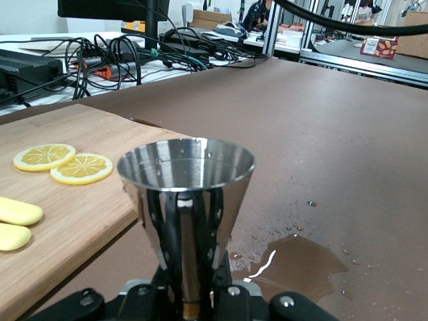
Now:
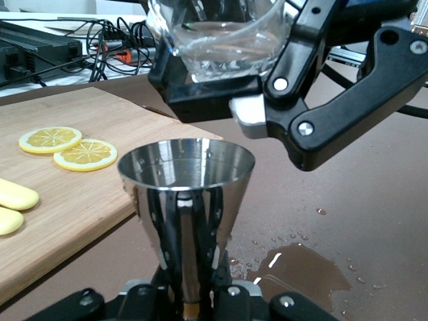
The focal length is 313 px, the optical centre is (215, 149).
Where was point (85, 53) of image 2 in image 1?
[65, 72]
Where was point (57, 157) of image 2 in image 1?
[54, 173]
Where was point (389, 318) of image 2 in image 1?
[385, 293]
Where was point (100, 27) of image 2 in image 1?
[77, 45]
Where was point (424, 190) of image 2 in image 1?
[403, 177]
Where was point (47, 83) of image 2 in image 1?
[31, 103]
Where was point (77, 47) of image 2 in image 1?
[58, 66]
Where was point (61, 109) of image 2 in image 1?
[50, 127]
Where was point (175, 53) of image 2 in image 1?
moved
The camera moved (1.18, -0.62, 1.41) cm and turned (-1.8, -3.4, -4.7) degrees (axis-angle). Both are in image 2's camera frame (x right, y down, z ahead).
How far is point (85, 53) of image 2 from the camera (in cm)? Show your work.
Match in image 1: (65, 72)
Lens distortion: small
Corrected for the turn = (65, 72) rotated by (1.8, 3.4, 4.7) degrees = (93, 52)
Parallax in x = 93 - 85 = 8 px, too small to triangulate
Depth by eye: about 68.0 cm
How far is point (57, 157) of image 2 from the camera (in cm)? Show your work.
Match in image 1: (54, 173)
Lens distortion: small
Corrected for the turn = (54, 173) rotated by (1.8, 3.4, 4.7) degrees = (76, 150)
Parallax in x = 76 - 57 = 19 px
Pixels from centre = 76 - 215 = -139 px
Depth = (focal length * move right - pixels from centre * move ahead) / parallax = (313 * 1.18 - (-139) * 1.41) / 19 = (369.34 - (-195.99)) / 19 = 565.33 / 19 = 29.8 cm
